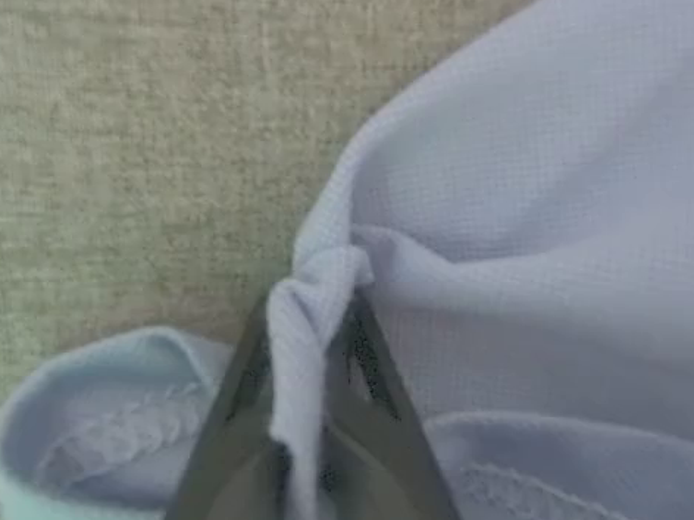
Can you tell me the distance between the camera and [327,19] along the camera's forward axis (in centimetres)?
8.4

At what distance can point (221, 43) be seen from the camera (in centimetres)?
8.2

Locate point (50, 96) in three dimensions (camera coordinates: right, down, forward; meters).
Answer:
(-0.034, -0.018, 0.080)

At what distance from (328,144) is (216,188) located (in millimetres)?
14

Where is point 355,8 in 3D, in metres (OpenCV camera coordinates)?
(0.001, -0.030, 0.084)

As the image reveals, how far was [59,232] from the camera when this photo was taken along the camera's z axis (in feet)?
0.28

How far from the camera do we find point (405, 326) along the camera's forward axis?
3.85 inches

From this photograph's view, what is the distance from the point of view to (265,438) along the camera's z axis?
0.245 feet

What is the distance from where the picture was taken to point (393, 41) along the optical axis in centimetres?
8.6

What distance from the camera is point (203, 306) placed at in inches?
3.53

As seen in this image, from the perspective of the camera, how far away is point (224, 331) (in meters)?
0.09

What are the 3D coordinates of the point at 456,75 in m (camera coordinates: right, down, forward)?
(0.013, -0.023, 0.088)

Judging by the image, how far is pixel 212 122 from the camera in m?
0.08
